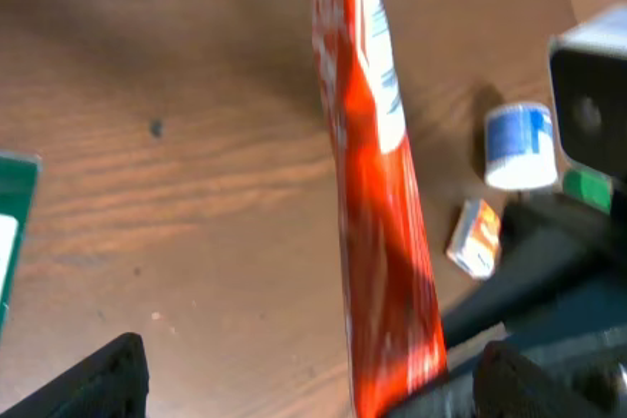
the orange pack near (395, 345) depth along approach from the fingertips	1.7 centimetres
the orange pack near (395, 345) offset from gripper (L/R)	2.0 centimetres right
